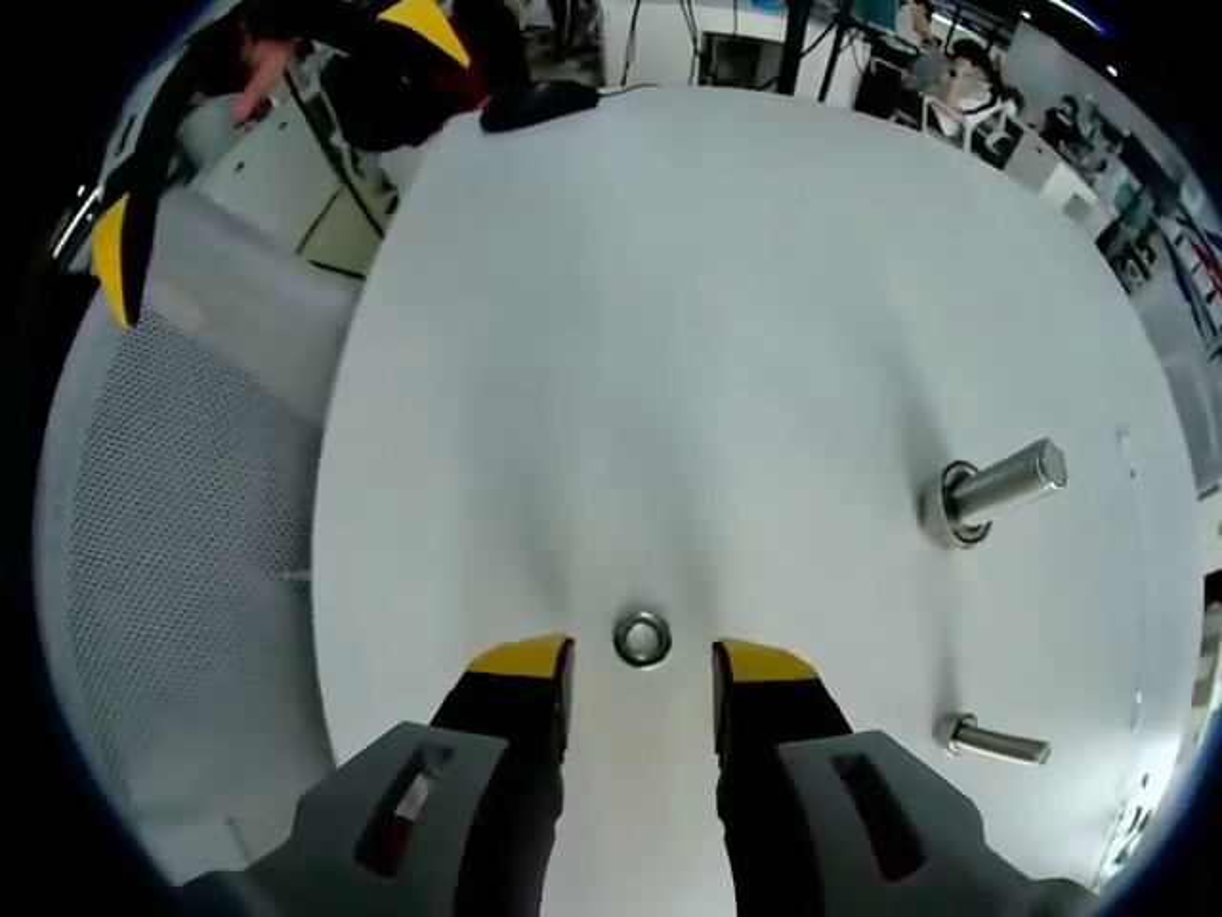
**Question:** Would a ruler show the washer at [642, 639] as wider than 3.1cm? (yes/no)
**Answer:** No.

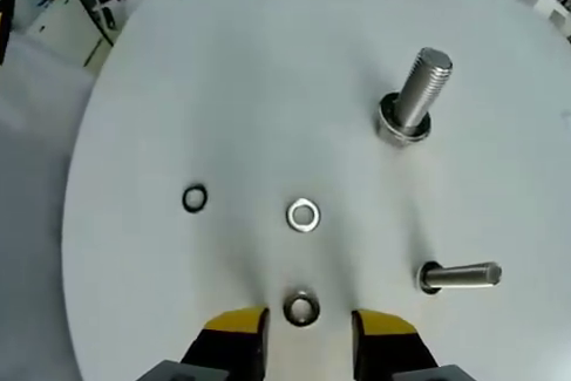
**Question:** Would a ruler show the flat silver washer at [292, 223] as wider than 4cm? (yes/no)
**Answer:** No.

